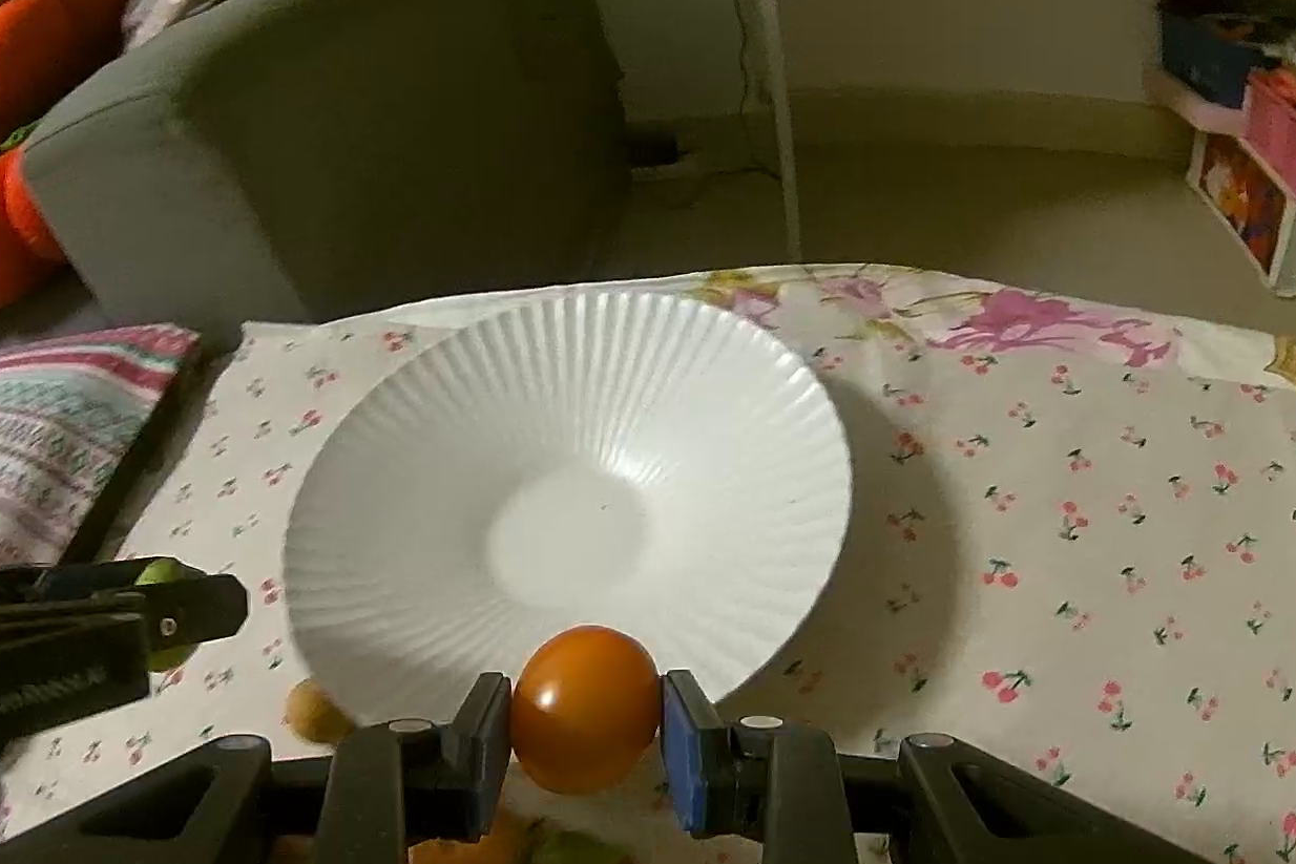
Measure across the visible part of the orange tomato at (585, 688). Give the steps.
True size ~ 3.1 cm
Edge pixels: (585, 626), (585, 793)
Size in pixels = 793 - 626 = 167 px
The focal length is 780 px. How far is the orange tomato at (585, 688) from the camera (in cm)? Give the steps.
Depth = focal length * true size / size in pixels = 780 * 3.1 / 167 = 14.5 cm
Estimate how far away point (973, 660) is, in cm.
24.7
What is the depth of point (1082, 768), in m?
0.210
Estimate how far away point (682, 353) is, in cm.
32.0
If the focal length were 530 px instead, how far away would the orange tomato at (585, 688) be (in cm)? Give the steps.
Depth = focal length * true size / size in pixels = 530 * 3.1 / 167 = 9.8 cm
